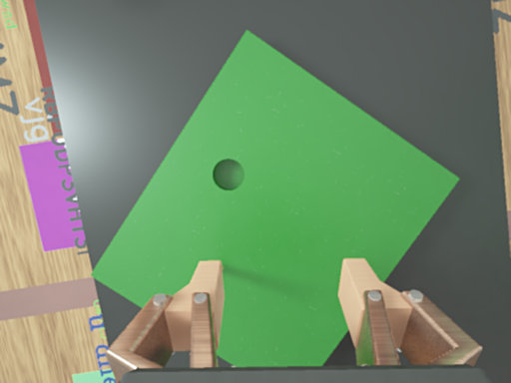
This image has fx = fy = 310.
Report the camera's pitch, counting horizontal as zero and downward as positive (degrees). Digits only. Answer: 84
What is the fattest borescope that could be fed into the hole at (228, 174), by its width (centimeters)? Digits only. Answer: 2.3
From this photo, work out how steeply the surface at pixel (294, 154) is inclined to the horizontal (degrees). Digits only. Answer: 0
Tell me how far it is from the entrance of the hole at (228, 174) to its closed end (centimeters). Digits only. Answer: 1.3
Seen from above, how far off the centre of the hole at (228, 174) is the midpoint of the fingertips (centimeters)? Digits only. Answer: 5.4
